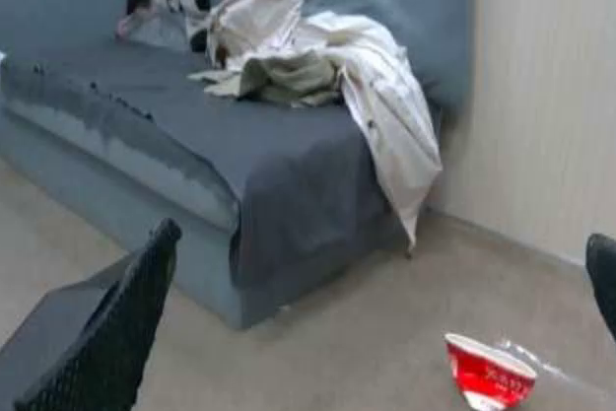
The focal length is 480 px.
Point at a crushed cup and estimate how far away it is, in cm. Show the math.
Location: (489, 373)
Opposite edges: (451, 367), (529, 394)
Apparent size = √((529 - 451)² + (394 - 367)²) = 83 px
True size ≈ 13.2 cm
Depth = focal length × true size / apparent size = 480 × 13.2 / 83 = 76.3 cm
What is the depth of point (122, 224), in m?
1.183
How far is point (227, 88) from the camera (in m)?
1.187
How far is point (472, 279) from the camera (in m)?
1.175
